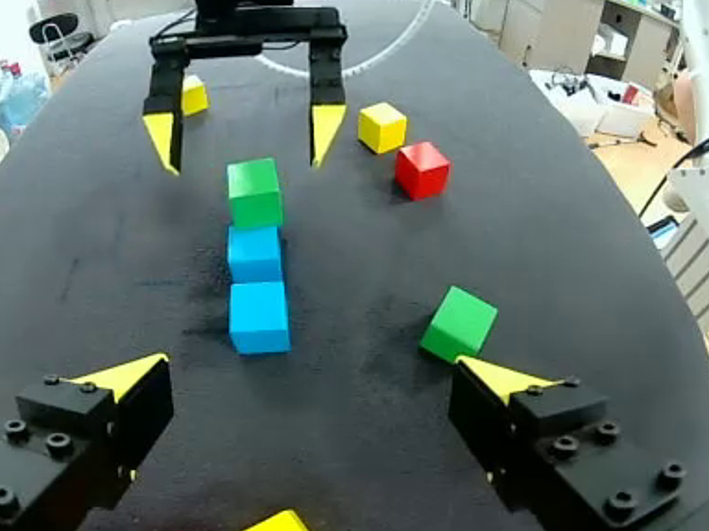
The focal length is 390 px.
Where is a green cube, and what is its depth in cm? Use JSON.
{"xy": [462, 323], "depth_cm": 19.5}
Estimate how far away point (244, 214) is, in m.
0.231
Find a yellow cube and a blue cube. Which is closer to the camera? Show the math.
Yellow cube: pixel (379, 120), depth ≈ 31.9 cm
Blue cube: pixel (257, 303), depth ≈ 20.8 cm
Compare the depths: 20.8 < 31.9
Closer: blue cube
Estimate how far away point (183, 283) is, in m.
0.252
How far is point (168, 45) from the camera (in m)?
0.233
